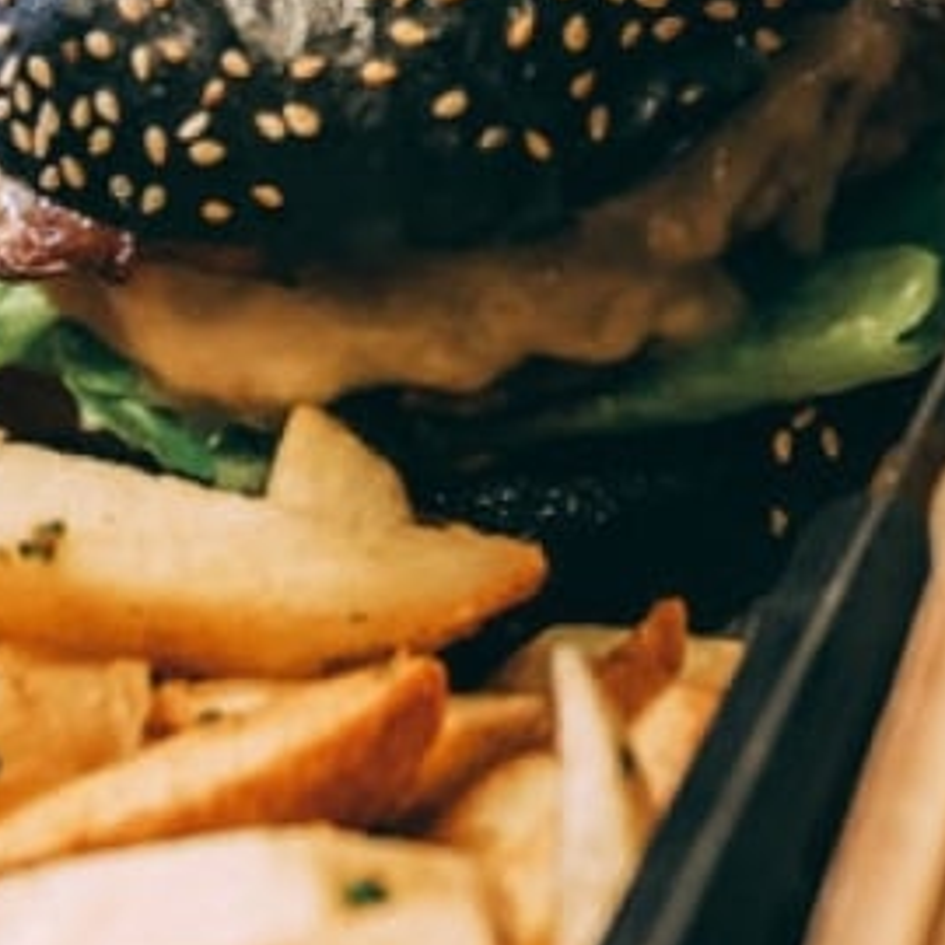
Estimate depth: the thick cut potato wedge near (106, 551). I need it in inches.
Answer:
16.3 inches
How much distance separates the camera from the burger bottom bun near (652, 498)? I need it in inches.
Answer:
18.0 inches
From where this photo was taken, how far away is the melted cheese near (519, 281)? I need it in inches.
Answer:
17.5 inches
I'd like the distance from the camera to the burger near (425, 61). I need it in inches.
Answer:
16.7 inches
